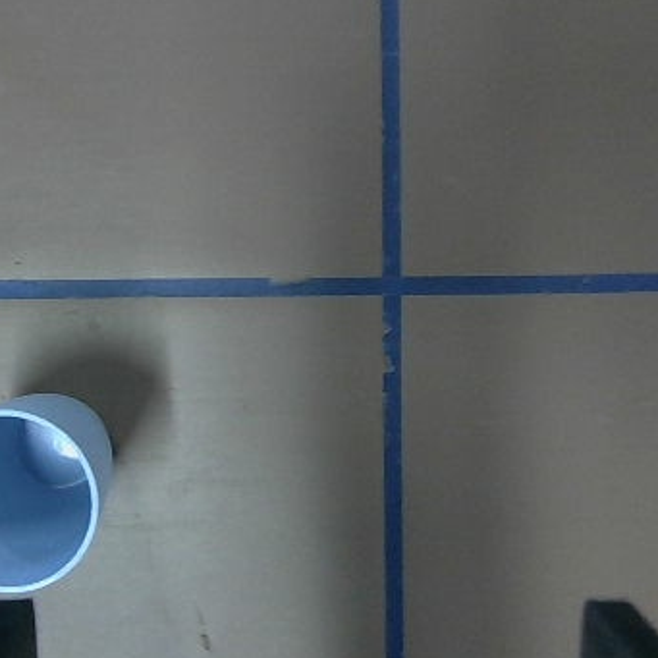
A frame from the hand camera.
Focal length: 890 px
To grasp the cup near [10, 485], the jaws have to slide left.
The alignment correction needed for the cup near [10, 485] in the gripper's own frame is 12.4 cm left and 6.5 cm down.
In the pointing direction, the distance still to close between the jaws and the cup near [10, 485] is 28.2 cm.
